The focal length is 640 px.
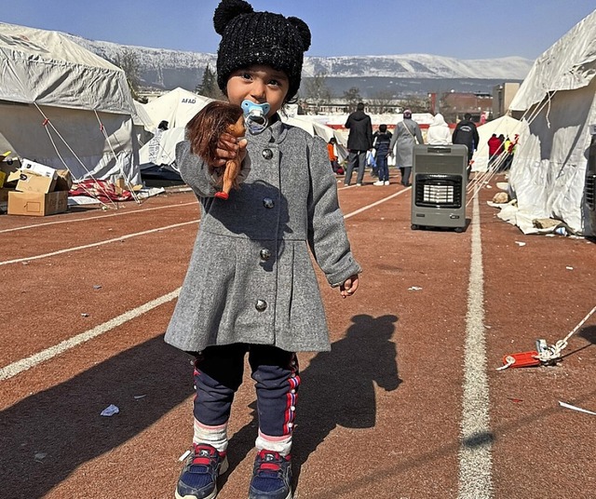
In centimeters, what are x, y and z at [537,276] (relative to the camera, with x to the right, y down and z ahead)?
(249, 29, 670)

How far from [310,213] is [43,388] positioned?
1.96 m

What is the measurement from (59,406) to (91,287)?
2784 millimetres

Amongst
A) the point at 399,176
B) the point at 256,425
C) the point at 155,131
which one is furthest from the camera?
the point at 399,176

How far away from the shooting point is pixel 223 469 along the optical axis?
2705 millimetres

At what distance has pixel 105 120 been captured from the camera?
1617 cm

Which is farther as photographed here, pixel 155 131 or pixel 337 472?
pixel 155 131

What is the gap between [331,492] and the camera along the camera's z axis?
2564 mm

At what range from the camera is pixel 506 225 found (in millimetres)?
10906

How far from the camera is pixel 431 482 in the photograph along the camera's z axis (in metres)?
2.64

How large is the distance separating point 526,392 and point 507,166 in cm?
2653

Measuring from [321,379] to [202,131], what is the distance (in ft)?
6.75

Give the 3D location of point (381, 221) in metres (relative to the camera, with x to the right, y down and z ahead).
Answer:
(1.46, -0.50, 11.30)

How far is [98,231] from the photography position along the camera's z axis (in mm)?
9883

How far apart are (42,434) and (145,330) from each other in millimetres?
1682

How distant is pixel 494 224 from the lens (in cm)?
1106

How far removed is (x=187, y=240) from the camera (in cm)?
892

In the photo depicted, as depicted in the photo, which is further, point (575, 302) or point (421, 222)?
point (421, 222)

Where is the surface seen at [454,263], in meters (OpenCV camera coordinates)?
(1.81, 0.17, 7.41)

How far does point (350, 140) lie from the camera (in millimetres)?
19016

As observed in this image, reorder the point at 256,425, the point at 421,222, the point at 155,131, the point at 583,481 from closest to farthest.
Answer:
the point at 583,481 → the point at 256,425 → the point at 421,222 → the point at 155,131

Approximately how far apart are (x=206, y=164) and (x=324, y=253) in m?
0.73

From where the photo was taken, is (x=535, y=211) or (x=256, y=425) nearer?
(x=256, y=425)
